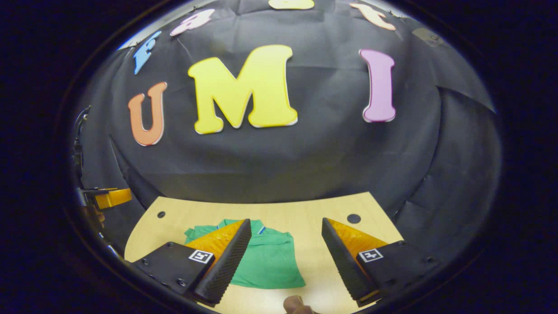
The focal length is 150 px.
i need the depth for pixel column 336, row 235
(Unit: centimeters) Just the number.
9.7

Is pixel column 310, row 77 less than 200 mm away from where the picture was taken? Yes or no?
no

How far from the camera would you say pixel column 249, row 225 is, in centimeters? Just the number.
13.7

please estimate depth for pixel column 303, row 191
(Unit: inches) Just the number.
22.0

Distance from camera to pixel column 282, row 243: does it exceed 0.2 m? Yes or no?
yes

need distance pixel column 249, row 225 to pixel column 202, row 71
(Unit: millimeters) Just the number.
526

